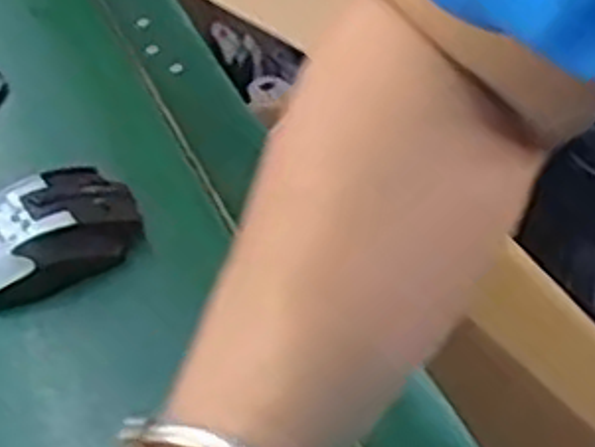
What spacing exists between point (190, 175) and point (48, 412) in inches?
7.48

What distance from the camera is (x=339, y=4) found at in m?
0.871

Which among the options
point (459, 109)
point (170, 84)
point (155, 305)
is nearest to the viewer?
point (459, 109)

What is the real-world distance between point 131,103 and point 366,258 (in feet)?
1.751

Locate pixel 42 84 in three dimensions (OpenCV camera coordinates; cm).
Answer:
(-18.3, -10.0, 83.6)

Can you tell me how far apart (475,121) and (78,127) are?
49.3 cm

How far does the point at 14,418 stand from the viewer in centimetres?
61.8

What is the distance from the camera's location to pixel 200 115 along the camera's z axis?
31.29 inches

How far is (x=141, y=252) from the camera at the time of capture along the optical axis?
27.08 inches

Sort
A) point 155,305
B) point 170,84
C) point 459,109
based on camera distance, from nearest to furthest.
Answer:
point 459,109
point 155,305
point 170,84

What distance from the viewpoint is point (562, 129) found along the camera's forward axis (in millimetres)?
382

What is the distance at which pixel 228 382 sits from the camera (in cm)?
25.0

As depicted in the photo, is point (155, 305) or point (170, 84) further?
point (170, 84)

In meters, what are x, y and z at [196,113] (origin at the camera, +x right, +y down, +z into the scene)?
(-0.069, -0.075, 0.794)

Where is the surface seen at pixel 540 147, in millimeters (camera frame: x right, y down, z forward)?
(78, -25, 378)

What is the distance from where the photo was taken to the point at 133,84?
81.5 centimetres

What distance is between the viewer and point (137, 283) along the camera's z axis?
0.683 metres

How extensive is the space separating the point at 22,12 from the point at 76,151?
229mm

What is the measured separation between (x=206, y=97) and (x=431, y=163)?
508 mm

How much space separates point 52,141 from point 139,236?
0.121 metres

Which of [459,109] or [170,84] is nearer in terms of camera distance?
[459,109]

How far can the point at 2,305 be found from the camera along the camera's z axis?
67.3 centimetres
